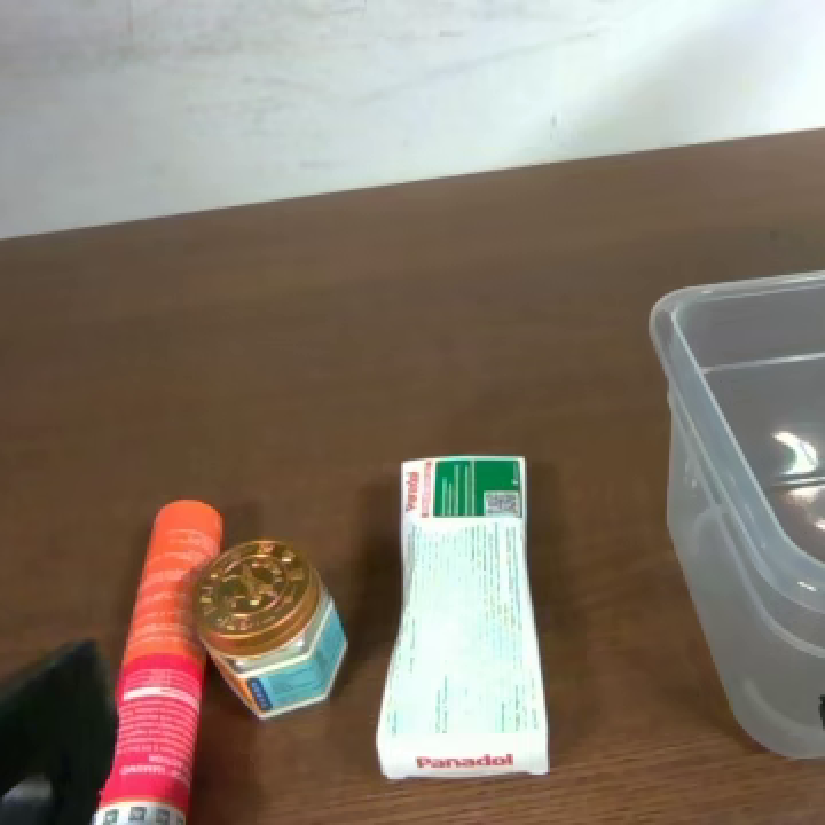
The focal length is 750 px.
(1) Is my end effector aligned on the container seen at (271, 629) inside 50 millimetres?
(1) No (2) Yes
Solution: (1) No
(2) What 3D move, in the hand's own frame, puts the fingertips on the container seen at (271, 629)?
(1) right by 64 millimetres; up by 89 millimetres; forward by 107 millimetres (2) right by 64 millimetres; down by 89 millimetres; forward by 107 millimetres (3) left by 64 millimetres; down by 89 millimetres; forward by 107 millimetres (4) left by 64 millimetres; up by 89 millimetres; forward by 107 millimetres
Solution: (3) left by 64 millimetres; down by 89 millimetres; forward by 107 millimetres
